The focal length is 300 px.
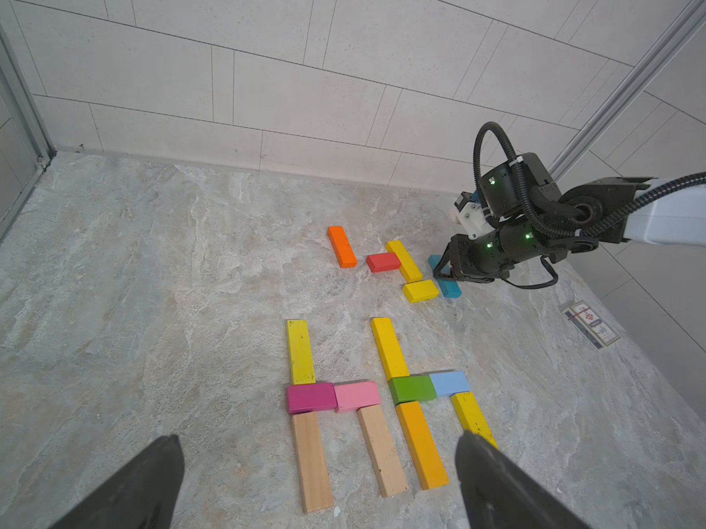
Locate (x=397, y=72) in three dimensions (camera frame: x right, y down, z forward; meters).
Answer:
(0.079, -0.335, 0.579)

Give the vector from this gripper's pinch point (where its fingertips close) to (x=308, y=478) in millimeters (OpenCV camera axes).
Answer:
(-37, 157, 206)

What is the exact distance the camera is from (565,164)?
846mm

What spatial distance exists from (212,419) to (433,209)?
2.053 feet

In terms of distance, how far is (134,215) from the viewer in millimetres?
436

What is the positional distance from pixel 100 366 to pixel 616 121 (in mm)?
1076

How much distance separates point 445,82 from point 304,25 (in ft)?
0.958

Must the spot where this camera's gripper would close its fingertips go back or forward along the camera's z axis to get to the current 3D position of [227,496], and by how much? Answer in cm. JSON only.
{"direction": "forward", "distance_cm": 17.8}

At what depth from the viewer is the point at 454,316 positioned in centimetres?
52.5

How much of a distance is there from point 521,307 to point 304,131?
1.759 ft

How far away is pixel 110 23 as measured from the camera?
41.4 centimetres

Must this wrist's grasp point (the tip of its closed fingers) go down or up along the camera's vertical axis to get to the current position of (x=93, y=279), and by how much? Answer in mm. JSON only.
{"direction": "up", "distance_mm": 36}

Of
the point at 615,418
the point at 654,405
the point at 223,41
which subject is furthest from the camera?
the point at 654,405

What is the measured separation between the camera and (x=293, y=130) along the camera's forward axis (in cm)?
59.8

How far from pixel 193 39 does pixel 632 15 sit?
31.17 inches

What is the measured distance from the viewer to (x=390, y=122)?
0.646 metres

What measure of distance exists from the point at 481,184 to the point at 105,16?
0.593 meters

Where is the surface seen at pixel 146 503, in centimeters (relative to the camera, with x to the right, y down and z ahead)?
(-5.0, 5.4, 6.4)

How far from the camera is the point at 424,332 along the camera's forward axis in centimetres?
48.1

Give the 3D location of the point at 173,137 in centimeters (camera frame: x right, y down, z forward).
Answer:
(-34.7, -22.8, 54.3)

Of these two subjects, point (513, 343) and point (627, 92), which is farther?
point (627, 92)

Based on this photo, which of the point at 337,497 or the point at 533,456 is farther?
the point at 533,456

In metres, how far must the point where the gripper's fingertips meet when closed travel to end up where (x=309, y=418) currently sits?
0.272

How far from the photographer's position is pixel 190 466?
27.3 cm

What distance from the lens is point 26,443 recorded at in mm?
238

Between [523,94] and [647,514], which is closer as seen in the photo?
[647,514]

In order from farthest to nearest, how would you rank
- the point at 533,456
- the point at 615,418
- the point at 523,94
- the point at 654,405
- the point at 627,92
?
the point at 627,92, the point at 523,94, the point at 654,405, the point at 615,418, the point at 533,456
